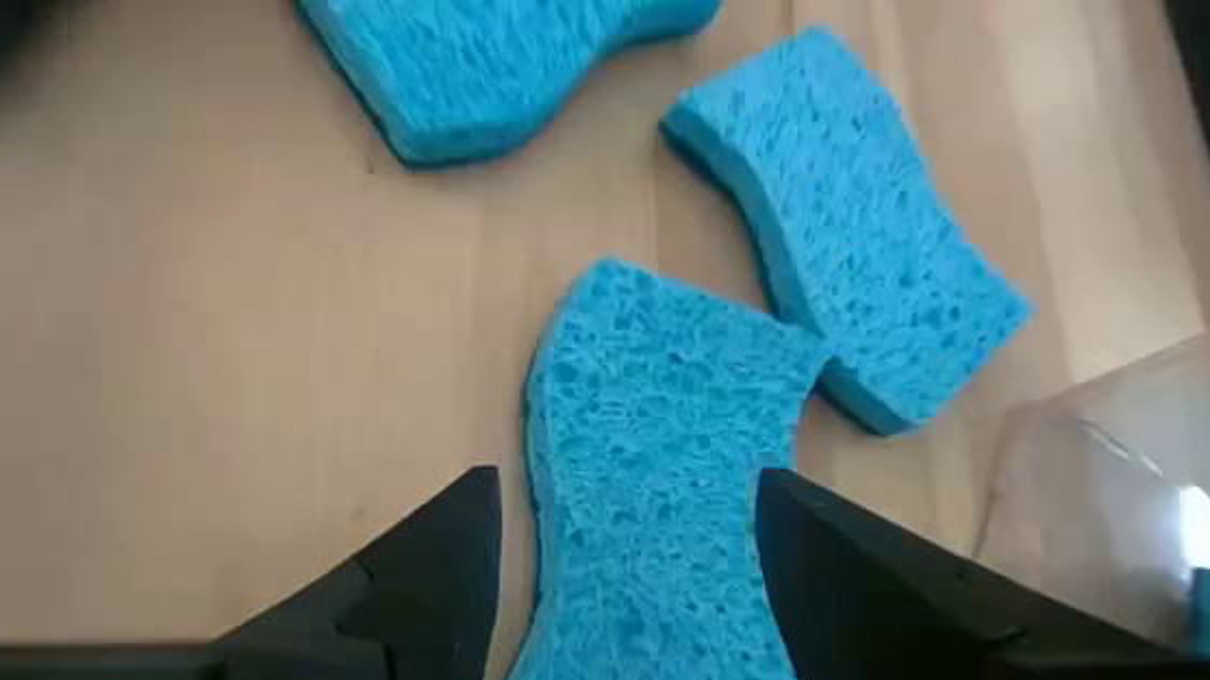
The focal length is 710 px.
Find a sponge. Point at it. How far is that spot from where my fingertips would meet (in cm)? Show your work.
Where the fingertips would meet: pixel (623, 513), depth ≈ 10.9 cm
Sponge: pixel (787, 129), depth ≈ 19.2 cm
Ahead = object depth − fingertip depth = 19.2 − 10.9 = 8.3 cm
Right of the fingertips ≈ 5.3 cm
Down from the fingertips ≈ -9.1 cm
Straight-line distance = √(ahead² + right² + down²) = √(8.3² + 5.3² + (-9.1)²) = 13.4 cm
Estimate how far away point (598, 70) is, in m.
0.21
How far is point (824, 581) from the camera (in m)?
0.08
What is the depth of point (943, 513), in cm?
19.7
